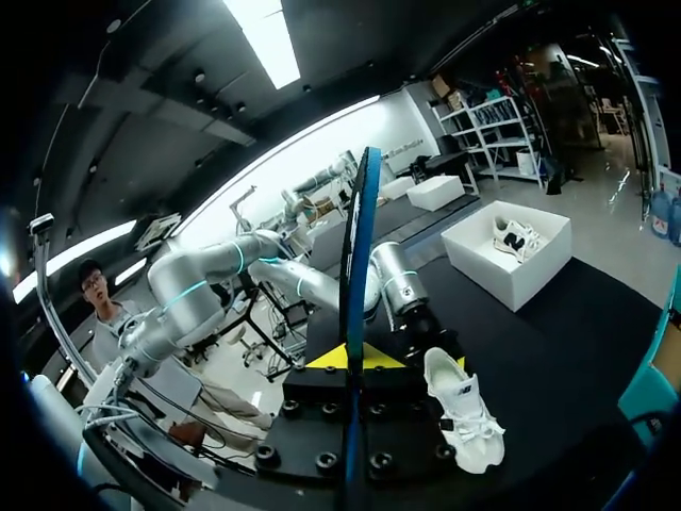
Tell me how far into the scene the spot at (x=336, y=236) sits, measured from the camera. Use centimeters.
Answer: 213.6cm
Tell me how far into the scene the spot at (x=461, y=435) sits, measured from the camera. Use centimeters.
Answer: 25.8cm
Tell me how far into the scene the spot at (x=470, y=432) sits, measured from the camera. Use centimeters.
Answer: 25.1cm
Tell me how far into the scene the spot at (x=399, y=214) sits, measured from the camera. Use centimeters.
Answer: 175.0cm
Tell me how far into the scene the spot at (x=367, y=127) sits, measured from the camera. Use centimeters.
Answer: 406.3cm
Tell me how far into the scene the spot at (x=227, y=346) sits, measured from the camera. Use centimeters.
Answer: 319.9cm
